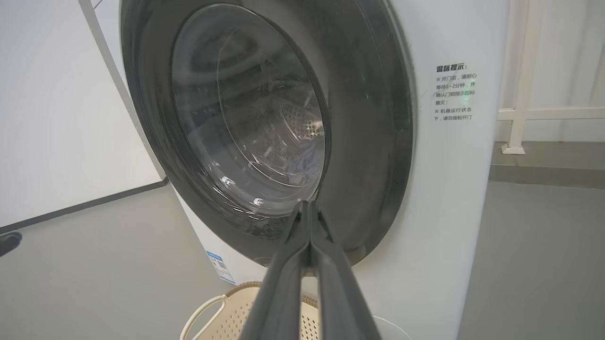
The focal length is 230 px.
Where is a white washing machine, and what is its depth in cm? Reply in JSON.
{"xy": [345, 145], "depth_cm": 21.8}
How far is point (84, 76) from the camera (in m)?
1.149
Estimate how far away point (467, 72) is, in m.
0.172
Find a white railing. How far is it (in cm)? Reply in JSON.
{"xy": [520, 114], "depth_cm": 72.8}
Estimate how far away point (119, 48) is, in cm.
38.0
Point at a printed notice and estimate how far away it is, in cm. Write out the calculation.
Position in the image: (454, 90)
Opposite edges: (453, 120), (455, 63)
Size in pixels = √((455 − 453)² + (120 − 63)²) = 57 px
True size ≈ 4.4 cm
Distance = focal length × true size ÷ size in pixels = 230 × 4.4 ÷ 57 = 17.8 cm
